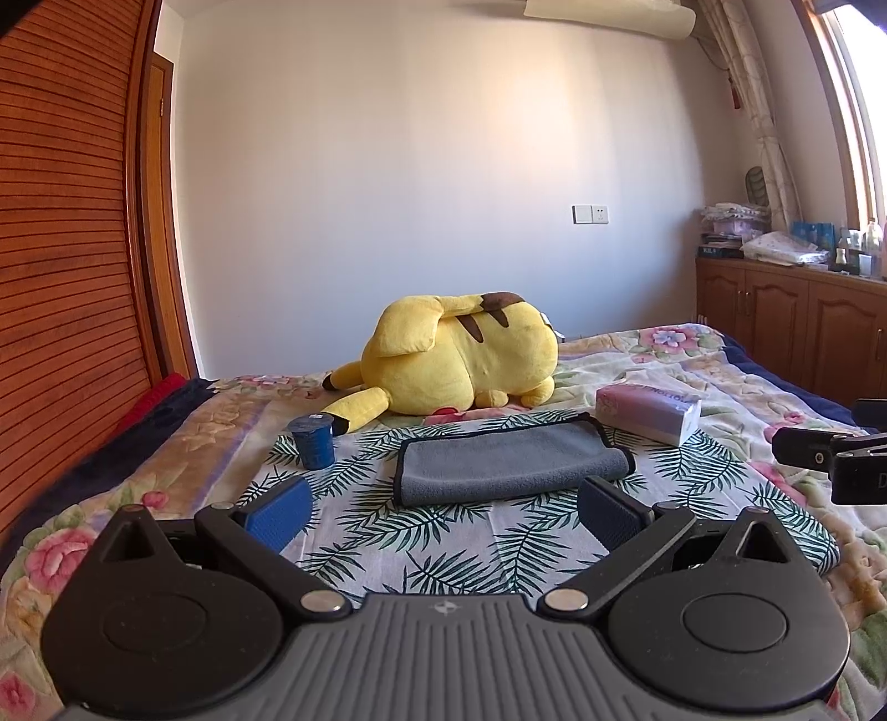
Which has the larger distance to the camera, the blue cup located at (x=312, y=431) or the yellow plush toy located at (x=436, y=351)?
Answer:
the yellow plush toy
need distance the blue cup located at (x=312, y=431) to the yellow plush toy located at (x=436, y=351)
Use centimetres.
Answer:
28 centimetres
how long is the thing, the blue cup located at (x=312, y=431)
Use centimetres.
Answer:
8 centimetres
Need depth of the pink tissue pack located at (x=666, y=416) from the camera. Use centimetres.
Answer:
50 centimetres
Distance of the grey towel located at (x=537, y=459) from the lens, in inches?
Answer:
20 inches
